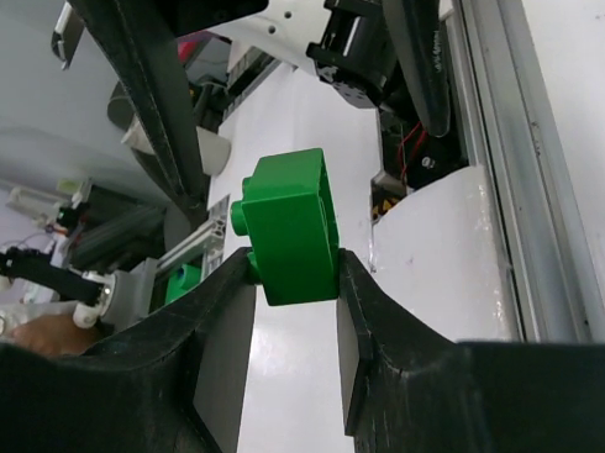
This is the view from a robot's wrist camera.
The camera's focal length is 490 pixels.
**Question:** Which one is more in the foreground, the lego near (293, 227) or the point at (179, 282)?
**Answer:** lego near (293, 227)

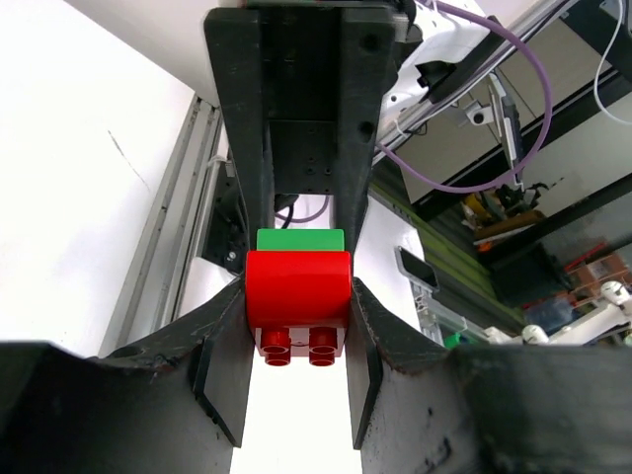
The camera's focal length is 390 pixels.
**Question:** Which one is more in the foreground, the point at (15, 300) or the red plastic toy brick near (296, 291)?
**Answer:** red plastic toy brick near (296, 291)

